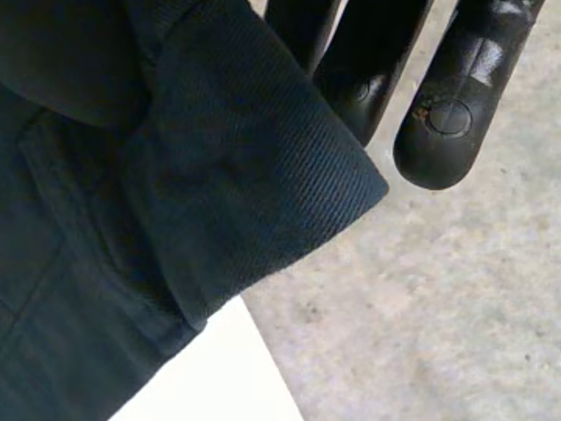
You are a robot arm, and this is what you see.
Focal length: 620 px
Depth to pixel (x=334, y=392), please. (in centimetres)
About 73.9 centimetres from the camera.
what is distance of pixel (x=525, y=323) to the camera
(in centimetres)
Somewhere near 65.8 centimetres.
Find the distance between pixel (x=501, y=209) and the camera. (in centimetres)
Approximately 66.4 centimetres.
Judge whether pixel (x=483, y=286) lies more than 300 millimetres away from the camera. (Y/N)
Y.
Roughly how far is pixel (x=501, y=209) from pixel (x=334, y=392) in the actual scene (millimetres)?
~283 millimetres
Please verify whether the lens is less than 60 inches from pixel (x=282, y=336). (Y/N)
Y.
